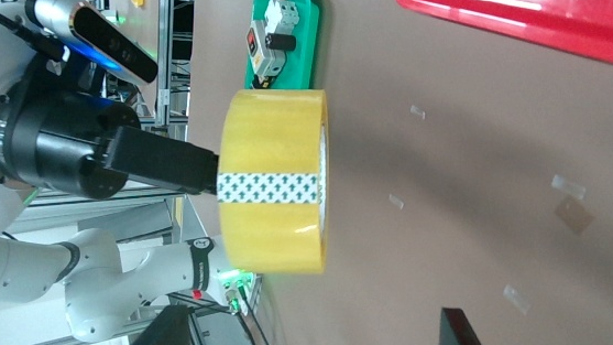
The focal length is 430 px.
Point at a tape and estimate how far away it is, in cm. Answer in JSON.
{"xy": [272, 179], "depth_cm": 22.2}
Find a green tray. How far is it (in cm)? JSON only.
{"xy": [296, 74], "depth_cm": 79.9}
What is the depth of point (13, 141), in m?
0.292
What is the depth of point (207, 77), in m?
1.330
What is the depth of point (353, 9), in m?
0.646
